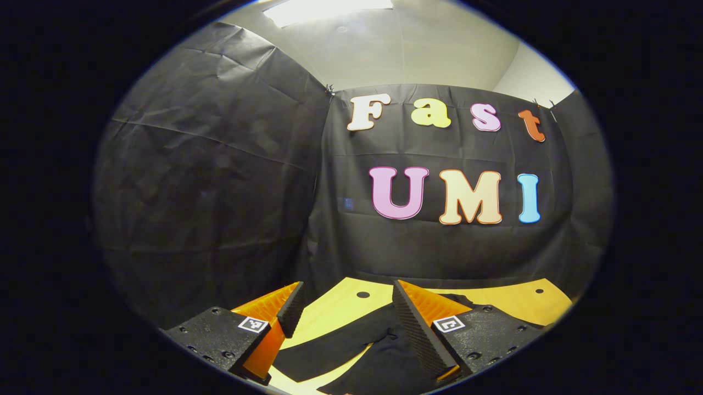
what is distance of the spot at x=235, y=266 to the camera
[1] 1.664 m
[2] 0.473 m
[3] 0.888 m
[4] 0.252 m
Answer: [2] 0.473 m
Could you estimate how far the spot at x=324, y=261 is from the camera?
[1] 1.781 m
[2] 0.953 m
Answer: [2] 0.953 m
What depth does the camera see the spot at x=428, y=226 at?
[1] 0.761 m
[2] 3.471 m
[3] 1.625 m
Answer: [1] 0.761 m
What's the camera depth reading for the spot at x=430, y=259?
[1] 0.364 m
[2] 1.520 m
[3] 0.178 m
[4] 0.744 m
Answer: [4] 0.744 m
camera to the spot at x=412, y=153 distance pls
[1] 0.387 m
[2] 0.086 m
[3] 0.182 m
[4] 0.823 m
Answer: [4] 0.823 m
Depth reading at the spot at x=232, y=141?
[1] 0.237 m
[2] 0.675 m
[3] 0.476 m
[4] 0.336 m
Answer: [3] 0.476 m
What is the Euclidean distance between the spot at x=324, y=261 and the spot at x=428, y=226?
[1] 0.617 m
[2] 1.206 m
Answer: [1] 0.617 m
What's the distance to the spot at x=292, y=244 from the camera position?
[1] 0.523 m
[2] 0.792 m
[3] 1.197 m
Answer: [2] 0.792 m
